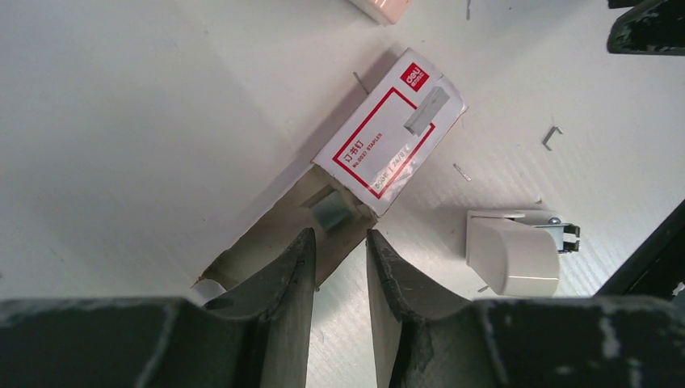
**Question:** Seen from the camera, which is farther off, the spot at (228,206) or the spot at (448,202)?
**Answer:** The spot at (448,202).

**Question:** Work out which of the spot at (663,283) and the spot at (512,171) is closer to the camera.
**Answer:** The spot at (512,171).

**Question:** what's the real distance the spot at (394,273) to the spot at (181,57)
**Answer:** ~12.1 cm.

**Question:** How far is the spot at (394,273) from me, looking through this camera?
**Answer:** ~9.3 cm.

